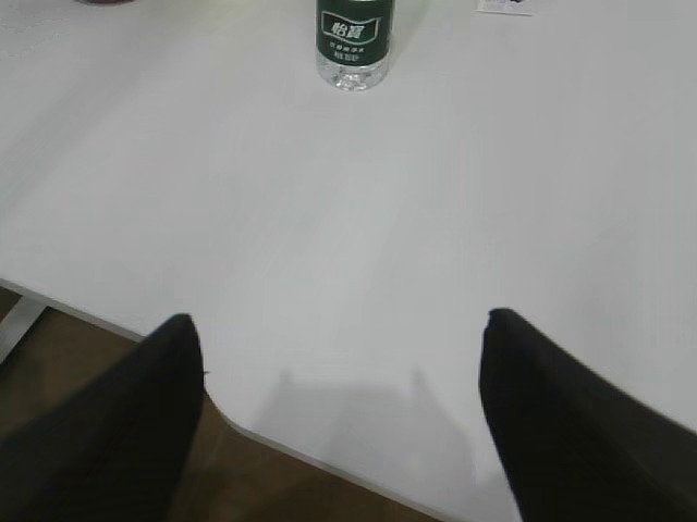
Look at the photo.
[INFO] Up or down in image to aim the fingers at the bottle @ (354, 27): Up
[INFO] the bottle @ (354, 27) ahead of fingertips along the gripper's axis: 11 inches
[INFO] lateral correction for the bottle @ (354, 27): Right
